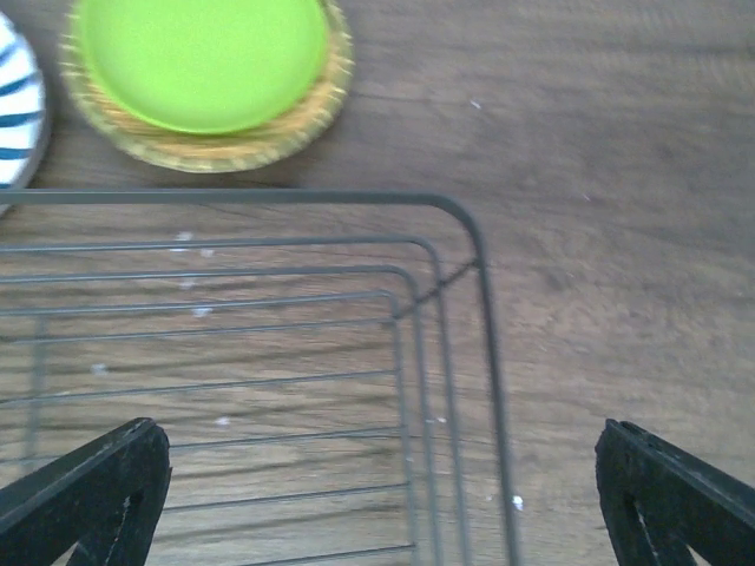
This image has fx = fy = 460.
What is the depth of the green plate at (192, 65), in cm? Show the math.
Physical size ~ 14.1 cm
Opposite edges: (86, 67), (322, 67)
Size in pixels = 322 - 86 = 236 px
Depth = focal length * physical size / size in pixels = 460 * 14.1 / 236 = 27.5 cm
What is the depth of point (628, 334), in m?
0.31
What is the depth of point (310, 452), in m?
0.26
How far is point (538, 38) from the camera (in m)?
0.36
